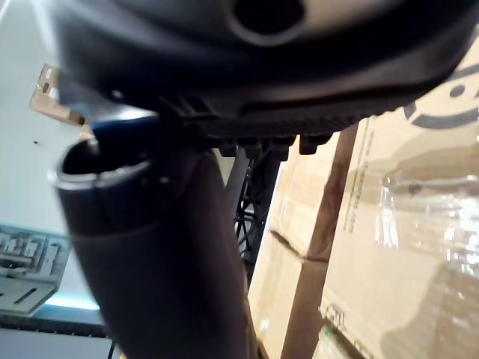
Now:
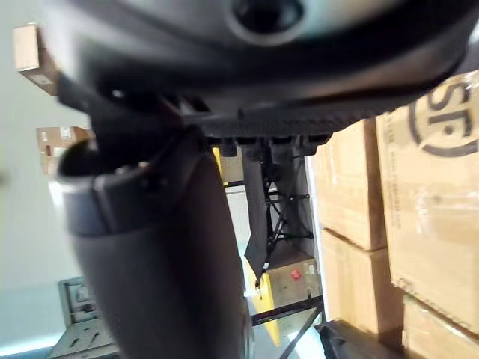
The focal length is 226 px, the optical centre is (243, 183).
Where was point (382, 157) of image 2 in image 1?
[359, 137]
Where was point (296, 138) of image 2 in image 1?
on the gripper
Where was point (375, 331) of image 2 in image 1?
out of view
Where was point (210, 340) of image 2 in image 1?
on the gripper
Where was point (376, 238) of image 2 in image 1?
[319, 245]
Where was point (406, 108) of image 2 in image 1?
hidden
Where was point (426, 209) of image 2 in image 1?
[393, 205]
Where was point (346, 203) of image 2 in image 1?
[300, 198]
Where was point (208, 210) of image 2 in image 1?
on the gripper
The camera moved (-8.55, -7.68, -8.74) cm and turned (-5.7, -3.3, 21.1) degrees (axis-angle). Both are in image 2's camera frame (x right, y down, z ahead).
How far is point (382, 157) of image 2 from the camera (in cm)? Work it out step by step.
Match in image 1: (359, 137)
Lens distortion: small
Without the rotation = (359, 137) rotated by (5.7, 3.3, -21.1) degrees = (350, 67)
Shift in y = 67 − 157 = -90 px
Pixels from centre = 67 − 183 = -116 px
Depth = (focal length × move down − pixels from centre × move ahead) / shift = (226 × (-7.68) − (-116) × (-8.74)) / (-90) = (-1735.68 − 1013.84) / (-90) = -2749.52 / (-90) = 30.6 cm
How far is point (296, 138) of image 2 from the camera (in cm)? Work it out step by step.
Match in image 1: it moves with the camera, so can't triangulate
Depth by eye ≈ 10.4 cm
